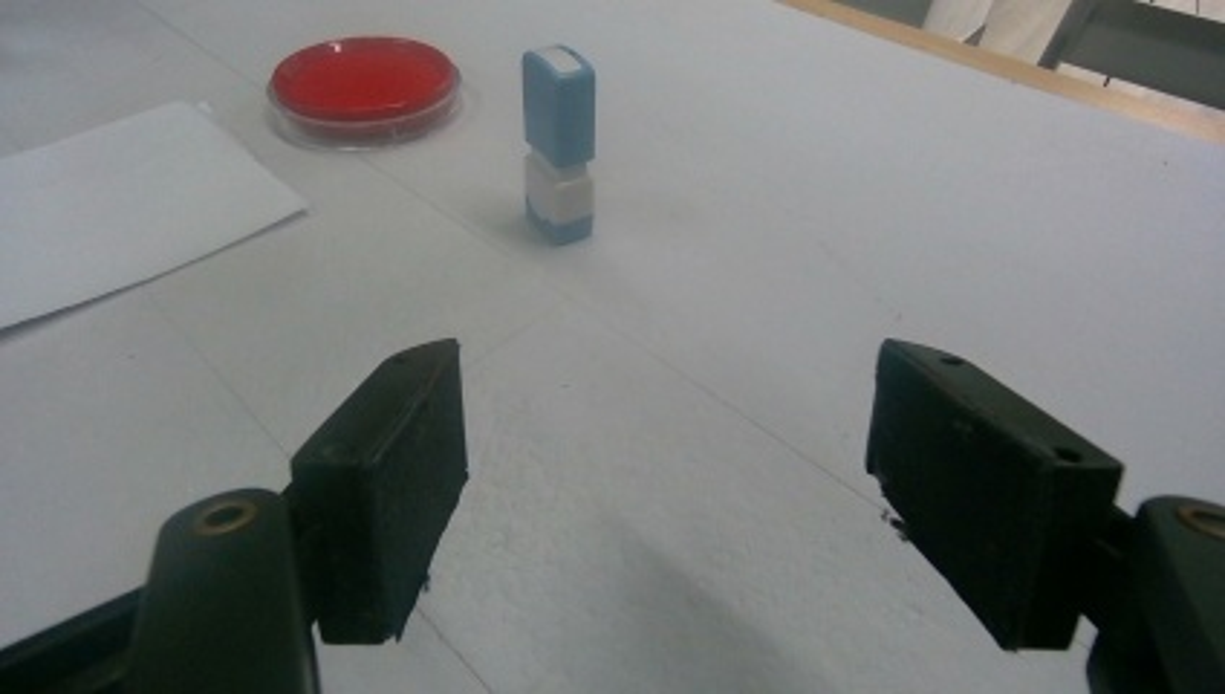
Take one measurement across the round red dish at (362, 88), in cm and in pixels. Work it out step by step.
Actual size: about 7.6 cm
Opposite edges: (270, 89), (455, 89)
Size in the image = 455 - 270 = 185 px
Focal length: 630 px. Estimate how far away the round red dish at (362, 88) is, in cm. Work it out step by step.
Depth = focal length * actual size / size in the image = 630 * 7.6 / 185 = 25.9 cm
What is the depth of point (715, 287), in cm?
21.0
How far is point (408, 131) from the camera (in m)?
0.259
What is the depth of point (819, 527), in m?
0.152
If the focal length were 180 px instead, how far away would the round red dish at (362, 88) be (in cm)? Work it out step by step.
Depth = focal length * actual size / size in the image = 180 * 7.6 / 185 = 7.4 cm
